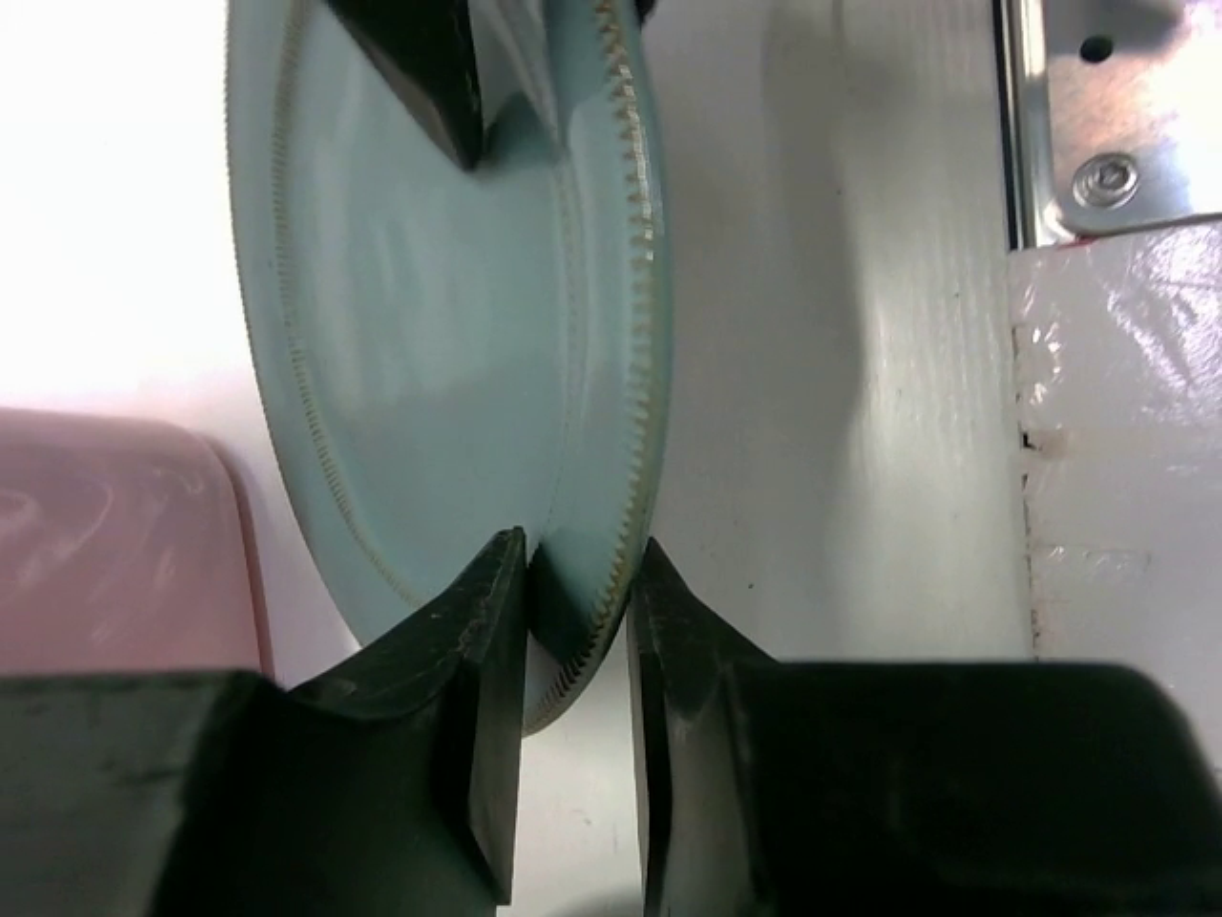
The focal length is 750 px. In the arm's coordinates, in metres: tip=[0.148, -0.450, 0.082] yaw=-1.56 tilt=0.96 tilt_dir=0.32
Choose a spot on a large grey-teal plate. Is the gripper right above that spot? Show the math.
Large grey-teal plate: at (440, 323)
Going straight down, the gripper lands at: (584, 552)
Gap right in the image ≈ -0.044 m
Gap up in the image ≈ 0.052 m
Image right, in the arm's axes = (cos(yaw), sin(yaw)) = (cos(-1.56), sin(-1.56)) = (0.011, -1.000)
Image up, in the arm's axes = (-sin(yaw), cos(yaw)) = (1.000, 0.011)
Move = gap right · image right + gap up · image up = -0.044 · (0.011, -1.000) + 0.052 · (1.000, 0.011) = (0.052, 0.045) m
Target = tip + move = (0.148, -0.450) + (0.052, 0.045) = (0.200, -0.405) m
Length of the move = √(0.052² + 0.045²) = 0.069 m
Lined up (within 0.02 m)? 0.069 ≥ 0.02, so no
